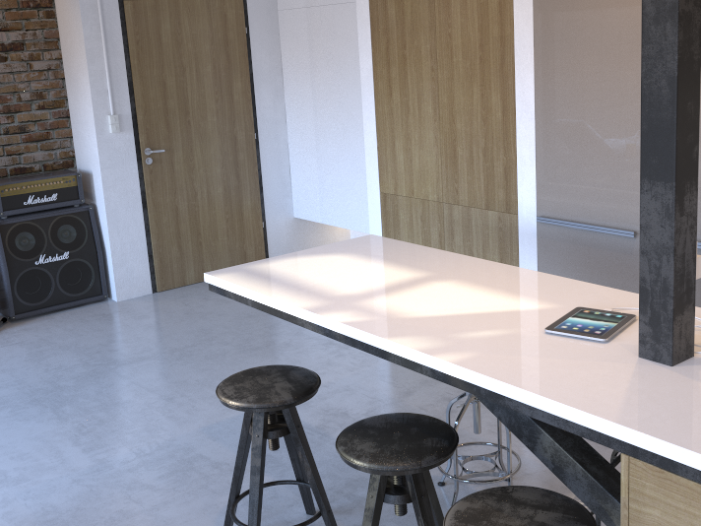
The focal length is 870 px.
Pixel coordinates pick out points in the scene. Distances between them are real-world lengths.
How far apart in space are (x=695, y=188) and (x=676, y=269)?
0.66 feet

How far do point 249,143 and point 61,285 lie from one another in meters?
1.74

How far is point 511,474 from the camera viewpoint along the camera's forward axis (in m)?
3.21

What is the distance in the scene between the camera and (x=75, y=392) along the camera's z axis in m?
4.71

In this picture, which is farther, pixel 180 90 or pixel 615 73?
pixel 180 90

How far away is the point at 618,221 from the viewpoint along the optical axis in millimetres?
3902

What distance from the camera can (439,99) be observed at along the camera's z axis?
468 cm

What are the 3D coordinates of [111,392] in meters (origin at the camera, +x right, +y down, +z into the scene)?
(-1.26, 0.68, 4.67)

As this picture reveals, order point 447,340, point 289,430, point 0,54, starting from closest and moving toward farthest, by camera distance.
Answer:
point 447,340
point 289,430
point 0,54

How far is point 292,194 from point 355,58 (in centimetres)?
143

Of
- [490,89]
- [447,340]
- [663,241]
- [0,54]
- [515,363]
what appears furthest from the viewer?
[0,54]

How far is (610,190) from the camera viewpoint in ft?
12.8

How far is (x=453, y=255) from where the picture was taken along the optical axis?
3.37 m

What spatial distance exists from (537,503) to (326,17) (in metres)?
4.78

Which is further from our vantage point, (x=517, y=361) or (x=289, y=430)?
(x=289, y=430)

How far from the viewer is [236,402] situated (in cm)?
286

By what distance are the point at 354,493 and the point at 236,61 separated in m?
4.03

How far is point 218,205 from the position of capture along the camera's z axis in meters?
6.68

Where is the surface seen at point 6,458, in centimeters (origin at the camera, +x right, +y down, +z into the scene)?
(-154, 87, 400)

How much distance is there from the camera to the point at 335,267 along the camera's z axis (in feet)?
10.9

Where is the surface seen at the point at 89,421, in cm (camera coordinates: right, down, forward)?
(-128, 77, 434)

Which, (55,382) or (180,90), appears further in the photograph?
(180,90)

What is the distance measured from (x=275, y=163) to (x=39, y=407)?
300cm
